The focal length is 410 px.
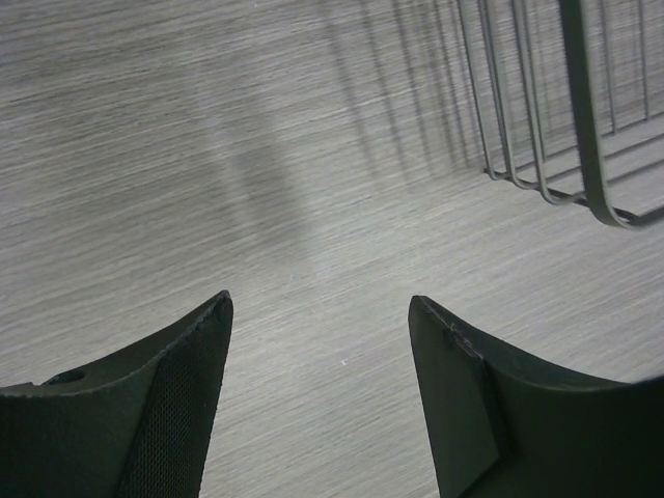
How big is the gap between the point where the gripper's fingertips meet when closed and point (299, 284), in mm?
104

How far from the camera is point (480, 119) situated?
9.77 inches

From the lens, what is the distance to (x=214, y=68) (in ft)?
0.696

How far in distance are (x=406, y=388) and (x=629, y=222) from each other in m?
0.182

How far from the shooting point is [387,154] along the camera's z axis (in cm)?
25.1

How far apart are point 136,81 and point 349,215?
0.443 ft

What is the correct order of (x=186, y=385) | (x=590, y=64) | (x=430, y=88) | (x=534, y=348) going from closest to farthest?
1. (x=186, y=385)
2. (x=590, y=64)
3. (x=430, y=88)
4. (x=534, y=348)

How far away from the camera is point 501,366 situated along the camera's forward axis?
0.081m

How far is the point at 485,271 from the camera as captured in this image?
0.959 ft

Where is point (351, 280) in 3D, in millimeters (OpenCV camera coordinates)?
(12, 19, 262)

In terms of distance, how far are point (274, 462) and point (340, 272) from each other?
0.452ft

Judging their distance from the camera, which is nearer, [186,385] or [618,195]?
[186,385]

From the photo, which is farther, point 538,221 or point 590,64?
point 538,221

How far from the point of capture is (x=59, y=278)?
0.693 ft

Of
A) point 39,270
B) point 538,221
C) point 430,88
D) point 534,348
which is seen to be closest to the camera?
point 39,270

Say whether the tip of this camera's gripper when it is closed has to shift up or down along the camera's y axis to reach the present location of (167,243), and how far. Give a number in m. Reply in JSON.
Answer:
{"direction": "up", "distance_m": 0.023}

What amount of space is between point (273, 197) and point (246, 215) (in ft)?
0.061

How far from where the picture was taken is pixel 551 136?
284mm

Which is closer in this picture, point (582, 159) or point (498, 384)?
point (498, 384)

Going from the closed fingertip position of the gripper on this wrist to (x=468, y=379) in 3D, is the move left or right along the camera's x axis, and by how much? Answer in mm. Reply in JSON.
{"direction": "right", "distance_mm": 33}

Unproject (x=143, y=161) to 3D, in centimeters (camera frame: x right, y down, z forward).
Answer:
(-9.9, -4.7, 21.2)

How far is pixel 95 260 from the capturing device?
0.215 m

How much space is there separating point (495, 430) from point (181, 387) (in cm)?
6.8

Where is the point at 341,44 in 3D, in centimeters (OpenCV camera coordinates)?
(0.5, -11.7, 22.9)

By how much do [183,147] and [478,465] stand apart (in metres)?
0.198

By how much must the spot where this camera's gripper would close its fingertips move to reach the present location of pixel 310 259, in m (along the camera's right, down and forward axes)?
(-0.010, -0.013, 0.102)

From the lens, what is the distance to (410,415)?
0.300 metres
